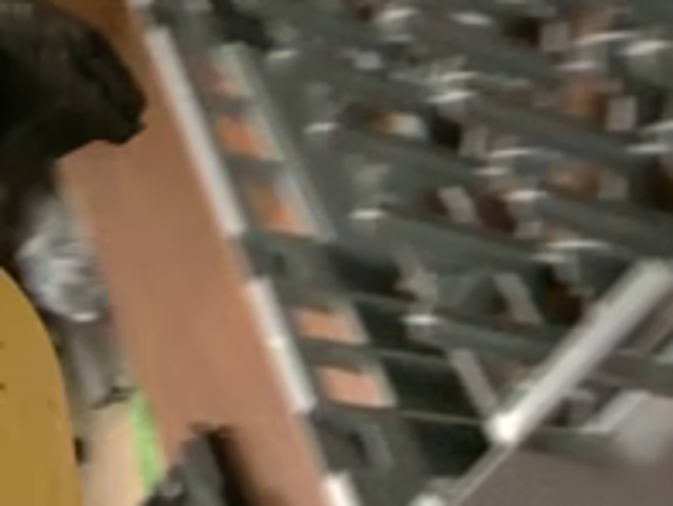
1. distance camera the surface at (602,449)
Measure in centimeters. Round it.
34 cm.
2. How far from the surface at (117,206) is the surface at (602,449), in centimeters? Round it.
53 cm.
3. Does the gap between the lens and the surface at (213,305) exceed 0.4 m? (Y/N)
Y.
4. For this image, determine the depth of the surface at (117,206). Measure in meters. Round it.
0.80 m.
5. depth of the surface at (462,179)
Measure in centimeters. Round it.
46 cm.
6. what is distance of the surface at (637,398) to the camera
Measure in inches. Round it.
13 in.
